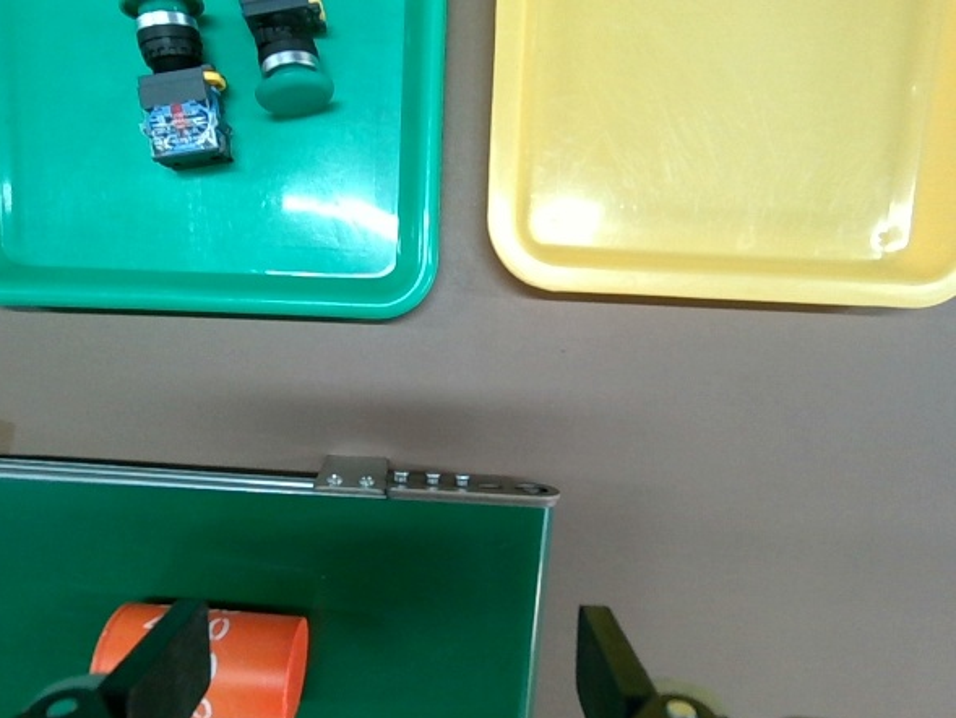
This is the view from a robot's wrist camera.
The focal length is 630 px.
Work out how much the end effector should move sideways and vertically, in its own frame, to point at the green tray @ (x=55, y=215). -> Left 19.3 centimeters, up 13.4 centimeters
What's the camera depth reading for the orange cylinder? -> Roughly 27.3 centimeters
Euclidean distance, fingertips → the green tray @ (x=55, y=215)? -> Roughly 30.1 centimeters
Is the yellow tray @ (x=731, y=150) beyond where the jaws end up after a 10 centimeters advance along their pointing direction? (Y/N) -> Y
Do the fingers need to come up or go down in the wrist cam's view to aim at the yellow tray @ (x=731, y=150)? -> Up
